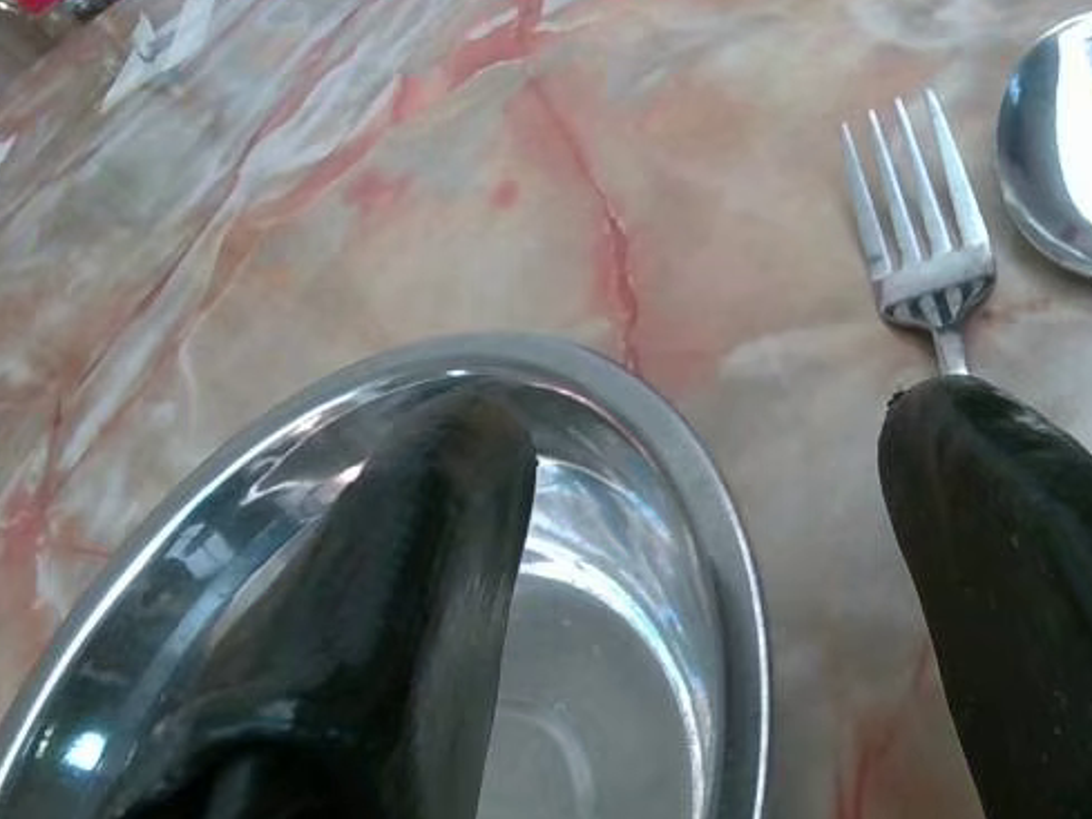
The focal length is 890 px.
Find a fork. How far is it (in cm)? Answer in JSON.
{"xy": [934, 288], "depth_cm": 17.4}
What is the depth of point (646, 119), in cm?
26.4
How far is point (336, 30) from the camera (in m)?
0.453
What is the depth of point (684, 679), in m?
0.153
